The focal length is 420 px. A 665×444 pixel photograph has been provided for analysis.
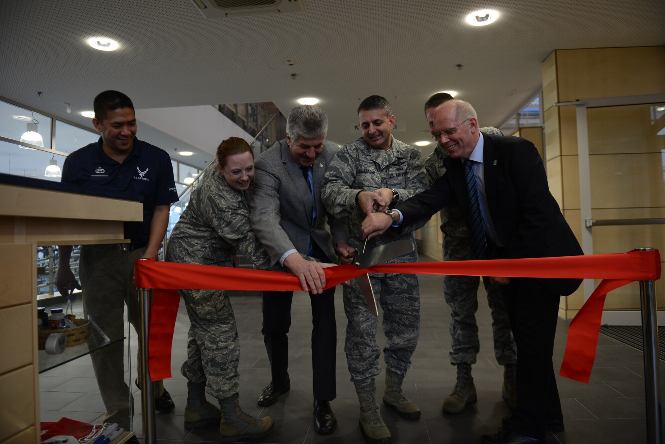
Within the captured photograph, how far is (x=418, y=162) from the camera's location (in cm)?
244

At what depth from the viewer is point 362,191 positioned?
2.12 meters

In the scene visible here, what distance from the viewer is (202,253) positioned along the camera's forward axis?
2.23m

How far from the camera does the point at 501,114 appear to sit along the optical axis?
823 centimetres

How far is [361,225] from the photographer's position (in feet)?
7.16

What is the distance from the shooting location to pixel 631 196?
15.1 ft

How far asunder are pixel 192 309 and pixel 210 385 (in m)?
0.38

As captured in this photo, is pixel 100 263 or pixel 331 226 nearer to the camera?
pixel 100 263

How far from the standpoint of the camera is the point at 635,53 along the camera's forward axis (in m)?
4.88

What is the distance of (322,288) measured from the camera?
184cm

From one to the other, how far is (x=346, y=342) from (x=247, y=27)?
3.58m

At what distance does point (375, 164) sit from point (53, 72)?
538 cm

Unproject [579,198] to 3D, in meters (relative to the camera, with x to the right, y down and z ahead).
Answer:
(2.82, -0.27, 4.86)

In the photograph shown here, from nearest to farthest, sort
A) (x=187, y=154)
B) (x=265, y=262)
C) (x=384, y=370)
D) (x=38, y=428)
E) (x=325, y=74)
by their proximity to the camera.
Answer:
(x=38, y=428) → (x=265, y=262) → (x=384, y=370) → (x=325, y=74) → (x=187, y=154)

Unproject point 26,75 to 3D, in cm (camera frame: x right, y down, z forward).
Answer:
(-413, -197, 574)

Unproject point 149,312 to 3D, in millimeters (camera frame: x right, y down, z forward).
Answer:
(-753, 374, 1750)

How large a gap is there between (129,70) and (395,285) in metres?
5.06

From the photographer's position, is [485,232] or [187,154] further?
[187,154]

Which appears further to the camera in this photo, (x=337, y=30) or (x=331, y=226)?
(x=337, y=30)

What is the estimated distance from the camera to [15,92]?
21.0ft

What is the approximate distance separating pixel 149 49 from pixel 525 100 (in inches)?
235

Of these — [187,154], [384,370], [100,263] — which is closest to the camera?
[100,263]

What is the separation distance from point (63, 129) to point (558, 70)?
27.3 feet
